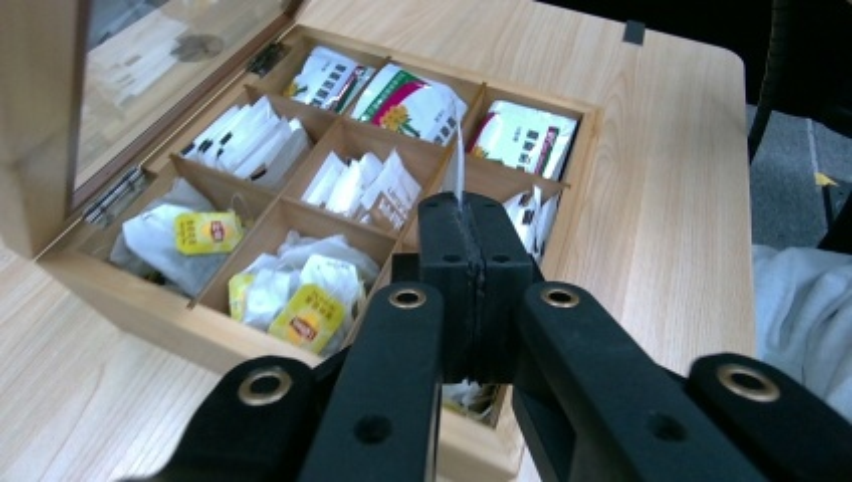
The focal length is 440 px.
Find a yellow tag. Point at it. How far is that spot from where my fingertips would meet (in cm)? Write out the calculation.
Where the fingertips would meet: pixel (445, 222), depth ~ 10.8 cm
Yellow tag: pixel (308, 320), depth ~ 20.1 cm
Ahead = object depth - fingertip depth = 20.1 - 10.8 = 9.3 cm
Right of the fingertips ~ -5.9 cm
Down from the fingertips ~ 4.1 cm
Total distance = sqrt(ahead**2 + right**2 + down**2) = sqrt(9.3**2 + (-5.9)**2 + 4.1**2) = 11.8 cm
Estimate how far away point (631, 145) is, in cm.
37.5
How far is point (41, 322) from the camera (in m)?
0.256
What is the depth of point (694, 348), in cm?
26.9
